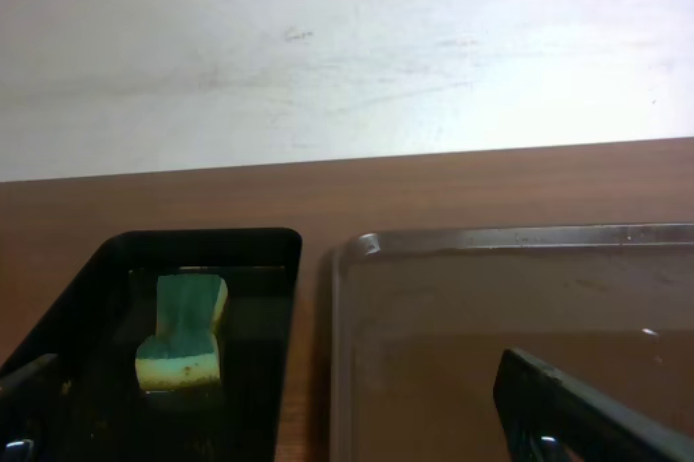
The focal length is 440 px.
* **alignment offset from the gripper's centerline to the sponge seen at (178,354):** 71 millimeters to the left, 135 millimeters down
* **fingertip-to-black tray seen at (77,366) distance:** 292 millimeters
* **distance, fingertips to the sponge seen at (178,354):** 215 millimeters
